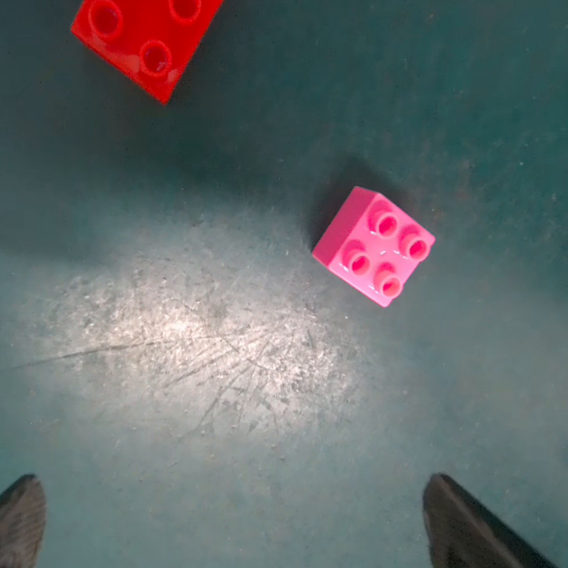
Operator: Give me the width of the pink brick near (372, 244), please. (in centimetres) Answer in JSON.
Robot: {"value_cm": 3.6}
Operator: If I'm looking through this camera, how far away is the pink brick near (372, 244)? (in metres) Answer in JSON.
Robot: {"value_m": 0.143}
